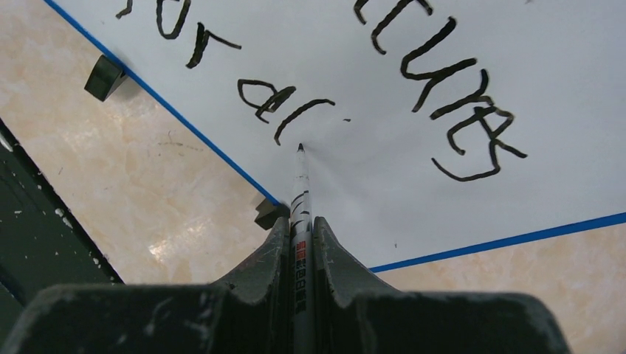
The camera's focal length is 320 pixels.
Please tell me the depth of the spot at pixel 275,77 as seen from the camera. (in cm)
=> 16.4
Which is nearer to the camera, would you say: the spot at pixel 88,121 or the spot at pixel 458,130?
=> spot at pixel 458,130
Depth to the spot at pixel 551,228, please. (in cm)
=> 16.3
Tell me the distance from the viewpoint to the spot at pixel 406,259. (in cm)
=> 22.7
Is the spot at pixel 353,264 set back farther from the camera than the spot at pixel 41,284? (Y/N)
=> N.
